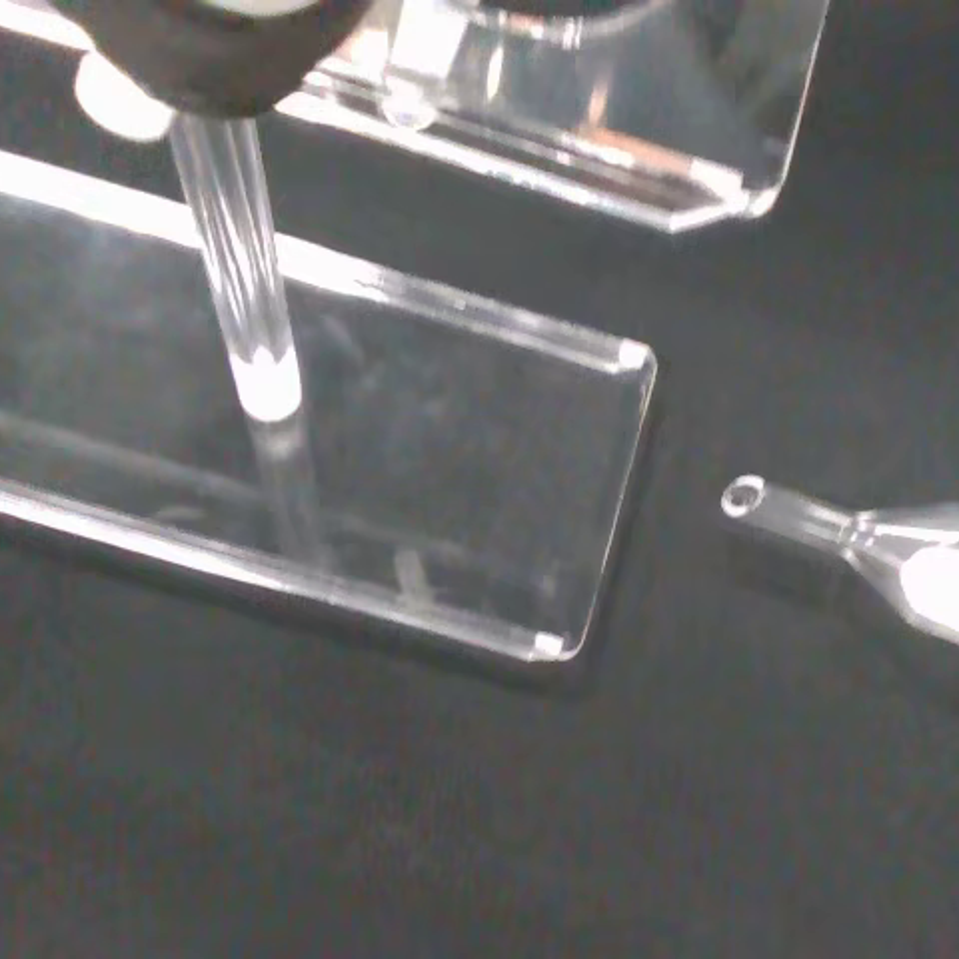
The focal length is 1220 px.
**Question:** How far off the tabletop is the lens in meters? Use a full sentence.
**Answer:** The lens's height over the tabletop is 0.312 m.

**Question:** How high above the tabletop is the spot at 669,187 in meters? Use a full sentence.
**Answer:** The spot at 669,187 is 0.181 m above the tabletop.

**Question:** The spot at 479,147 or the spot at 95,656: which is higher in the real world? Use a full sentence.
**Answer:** The one that's higher is the spot at 479,147.

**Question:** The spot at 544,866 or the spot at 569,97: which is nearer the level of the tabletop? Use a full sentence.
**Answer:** Of the spot at 544,866 and the spot at 569,97, the spot at 544,866 is lower.

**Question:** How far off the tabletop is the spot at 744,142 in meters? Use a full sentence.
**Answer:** Measured up from the tabletop, the spot at 744,142 is at 0.184 m.

